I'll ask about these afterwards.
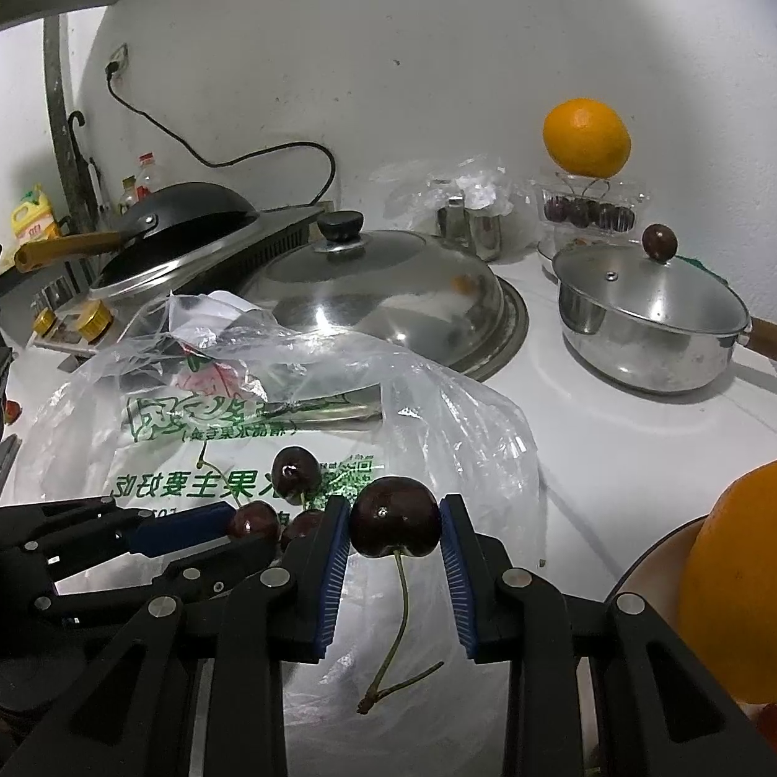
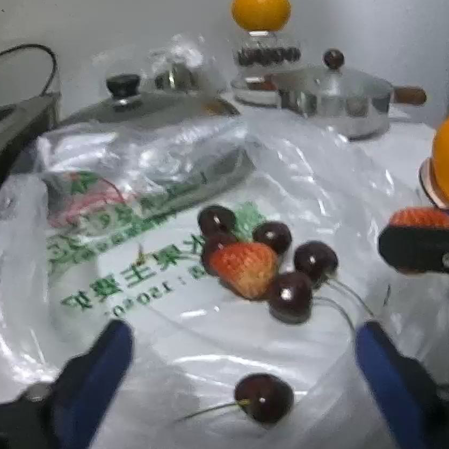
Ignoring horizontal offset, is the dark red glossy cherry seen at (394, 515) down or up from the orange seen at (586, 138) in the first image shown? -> down
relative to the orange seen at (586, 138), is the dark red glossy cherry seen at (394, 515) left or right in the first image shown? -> left
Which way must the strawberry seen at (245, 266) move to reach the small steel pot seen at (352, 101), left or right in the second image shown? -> right
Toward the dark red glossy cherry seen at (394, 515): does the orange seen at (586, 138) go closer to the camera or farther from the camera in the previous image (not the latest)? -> closer
